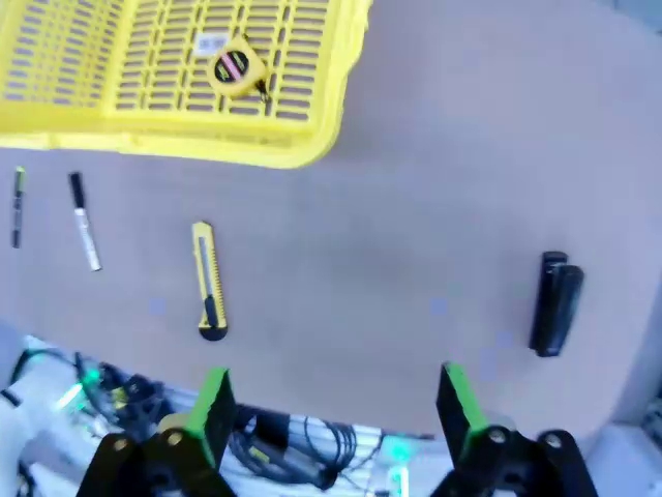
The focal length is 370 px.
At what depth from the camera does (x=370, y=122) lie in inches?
14.70

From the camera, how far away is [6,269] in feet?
1.534

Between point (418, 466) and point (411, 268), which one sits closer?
point (411, 268)

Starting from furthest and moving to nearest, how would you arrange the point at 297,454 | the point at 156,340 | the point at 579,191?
the point at 297,454 → the point at 156,340 → the point at 579,191

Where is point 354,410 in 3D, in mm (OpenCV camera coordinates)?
(28, 191, 450)

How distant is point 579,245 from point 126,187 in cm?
55.4

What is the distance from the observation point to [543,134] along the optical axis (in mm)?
356

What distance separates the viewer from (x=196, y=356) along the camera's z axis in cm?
45.5

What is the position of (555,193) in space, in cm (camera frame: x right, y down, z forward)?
(25.3, -7.5, 36.9)

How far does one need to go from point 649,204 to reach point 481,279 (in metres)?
0.262

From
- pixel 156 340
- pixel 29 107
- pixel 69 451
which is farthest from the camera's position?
pixel 69 451

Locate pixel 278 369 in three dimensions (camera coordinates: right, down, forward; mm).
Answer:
(-65, 134, 446)

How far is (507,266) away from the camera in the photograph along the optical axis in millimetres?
393

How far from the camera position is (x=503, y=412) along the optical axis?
43.2 cm

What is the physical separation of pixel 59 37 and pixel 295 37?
267 mm

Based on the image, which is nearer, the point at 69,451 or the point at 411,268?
the point at 411,268

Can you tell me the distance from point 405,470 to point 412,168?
50.6 cm

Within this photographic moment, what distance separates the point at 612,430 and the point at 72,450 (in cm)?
217.3

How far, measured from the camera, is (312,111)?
0.370 metres

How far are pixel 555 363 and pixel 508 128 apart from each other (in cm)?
29.7

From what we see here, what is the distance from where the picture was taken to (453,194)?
382 mm

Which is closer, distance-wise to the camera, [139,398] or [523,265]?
[523,265]

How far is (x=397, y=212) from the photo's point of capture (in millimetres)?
392
